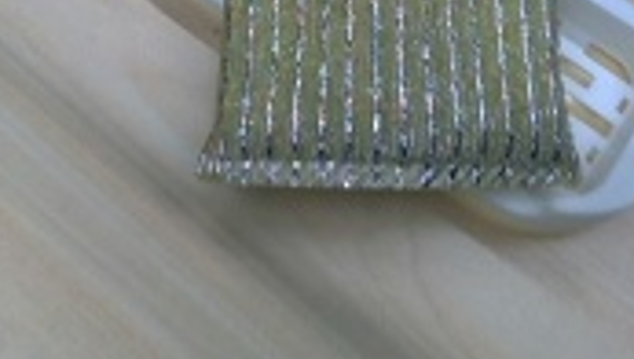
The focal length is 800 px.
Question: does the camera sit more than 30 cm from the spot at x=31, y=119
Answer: no

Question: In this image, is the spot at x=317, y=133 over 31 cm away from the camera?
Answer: no

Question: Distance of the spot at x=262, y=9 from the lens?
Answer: The distance between the lens and the spot at x=262, y=9 is 20.0 cm.

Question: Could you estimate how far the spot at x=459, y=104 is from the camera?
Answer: The camera is separated from the spot at x=459, y=104 by 19.8 cm.

